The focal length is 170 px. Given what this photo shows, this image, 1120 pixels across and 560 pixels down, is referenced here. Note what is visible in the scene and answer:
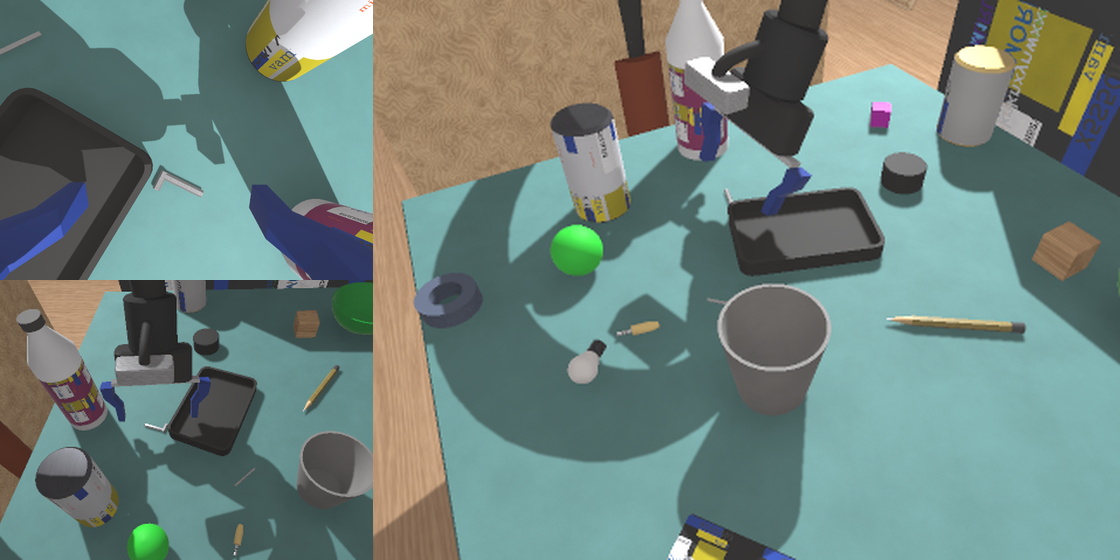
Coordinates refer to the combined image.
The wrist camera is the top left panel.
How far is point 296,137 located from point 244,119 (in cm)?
5.2

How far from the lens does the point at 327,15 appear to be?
93 mm

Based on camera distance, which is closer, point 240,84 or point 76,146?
point 76,146

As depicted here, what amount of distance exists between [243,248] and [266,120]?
0.112 metres

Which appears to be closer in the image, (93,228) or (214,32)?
(93,228)

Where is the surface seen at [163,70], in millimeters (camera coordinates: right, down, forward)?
(-20, -61, 152)

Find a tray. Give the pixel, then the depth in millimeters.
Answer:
(59, 160), 133 millimeters

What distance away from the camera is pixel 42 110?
0.441ft

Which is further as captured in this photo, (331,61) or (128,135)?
(331,61)

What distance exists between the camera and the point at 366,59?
179 mm

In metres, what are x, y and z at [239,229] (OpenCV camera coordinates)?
(0.045, 0.076, 0.147)

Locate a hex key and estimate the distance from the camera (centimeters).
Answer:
(176, 183), 14.0 centimeters

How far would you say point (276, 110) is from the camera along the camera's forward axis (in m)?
0.161

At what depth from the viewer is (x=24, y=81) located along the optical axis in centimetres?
13.8

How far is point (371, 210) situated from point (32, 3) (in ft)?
1.146

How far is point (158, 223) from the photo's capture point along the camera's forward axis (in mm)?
140

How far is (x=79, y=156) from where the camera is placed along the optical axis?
13.5 cm

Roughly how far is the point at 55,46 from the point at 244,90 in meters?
0.164

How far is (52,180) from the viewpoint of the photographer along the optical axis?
0.131 meters
